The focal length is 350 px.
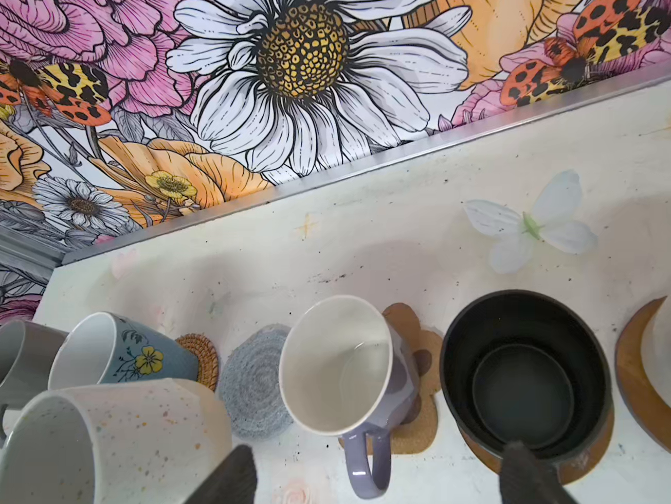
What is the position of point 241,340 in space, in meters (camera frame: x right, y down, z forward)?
(-0.103, 0.096, 0.406)

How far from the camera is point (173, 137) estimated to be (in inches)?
18.31

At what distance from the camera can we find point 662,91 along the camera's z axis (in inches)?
11.57

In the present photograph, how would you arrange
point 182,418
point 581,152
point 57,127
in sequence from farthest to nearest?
point 57,127 > point 581,152 > point 182,418

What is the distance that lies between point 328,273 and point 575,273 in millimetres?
241

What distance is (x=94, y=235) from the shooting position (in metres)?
0.680

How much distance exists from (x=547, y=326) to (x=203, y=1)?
1.218ft

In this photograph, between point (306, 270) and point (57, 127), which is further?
point (57, 127)

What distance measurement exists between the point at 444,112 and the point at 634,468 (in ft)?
1.167

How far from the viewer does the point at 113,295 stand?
562 millimetres

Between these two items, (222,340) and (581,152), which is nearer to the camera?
(581,152)

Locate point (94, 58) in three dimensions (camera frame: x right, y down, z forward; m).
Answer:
(-0.234, -0.178, 0.384)

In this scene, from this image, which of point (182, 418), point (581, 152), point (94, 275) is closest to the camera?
point (182, 418)

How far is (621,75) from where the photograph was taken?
333 mm

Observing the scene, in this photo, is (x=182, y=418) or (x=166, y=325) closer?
(x=182, y=418)

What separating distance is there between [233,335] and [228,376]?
44 mm

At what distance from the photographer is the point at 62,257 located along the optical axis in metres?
0.730

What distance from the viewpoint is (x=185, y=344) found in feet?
1.438

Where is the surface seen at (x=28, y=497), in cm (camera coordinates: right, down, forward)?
(-17.5, 13.2, 21.7)

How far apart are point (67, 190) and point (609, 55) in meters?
0.722

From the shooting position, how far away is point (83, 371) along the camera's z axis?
0.368 m

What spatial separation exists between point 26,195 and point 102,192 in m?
0.118

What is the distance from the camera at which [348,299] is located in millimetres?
258
